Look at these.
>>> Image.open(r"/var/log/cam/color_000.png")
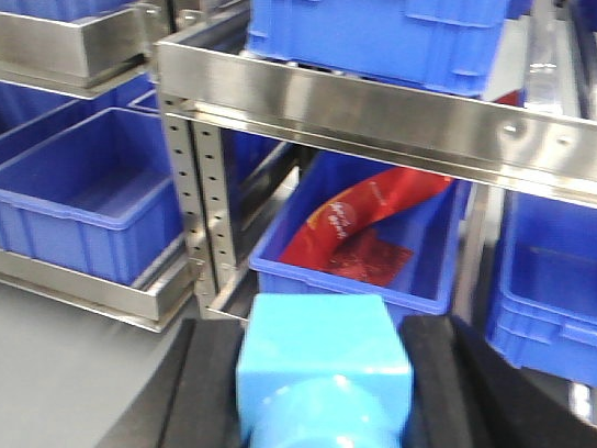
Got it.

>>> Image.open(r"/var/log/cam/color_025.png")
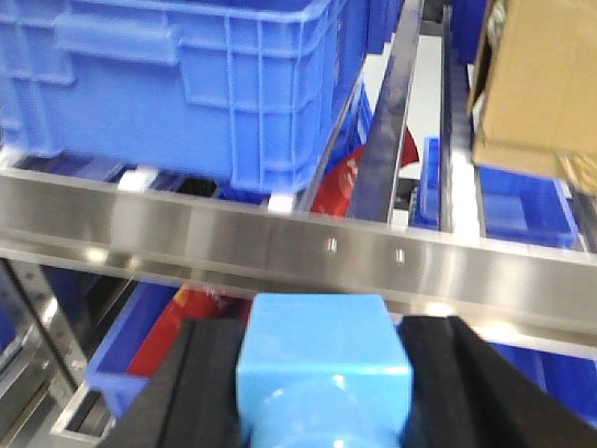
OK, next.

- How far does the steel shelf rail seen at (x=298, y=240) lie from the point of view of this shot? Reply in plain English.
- 47.9 cm.
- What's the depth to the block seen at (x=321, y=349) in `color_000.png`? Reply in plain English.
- I'd estimate 9.6 cm.
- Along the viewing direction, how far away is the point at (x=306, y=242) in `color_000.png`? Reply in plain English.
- Maybe 109.5 cm.
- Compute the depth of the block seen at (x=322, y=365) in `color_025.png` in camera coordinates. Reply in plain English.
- The camera is 9.4 cm from the block seen at (x=322, y=365) in `color_025.png`.
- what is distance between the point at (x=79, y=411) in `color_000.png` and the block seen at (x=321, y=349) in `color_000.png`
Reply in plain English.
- approx 113.2 cm
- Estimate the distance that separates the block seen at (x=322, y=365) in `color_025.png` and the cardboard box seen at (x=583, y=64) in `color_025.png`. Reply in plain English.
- I'd say 48.8 cm.
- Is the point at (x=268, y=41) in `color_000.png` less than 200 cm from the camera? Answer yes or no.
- Yes
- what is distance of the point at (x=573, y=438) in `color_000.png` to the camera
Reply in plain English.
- I'd estimate 7.2 cm.
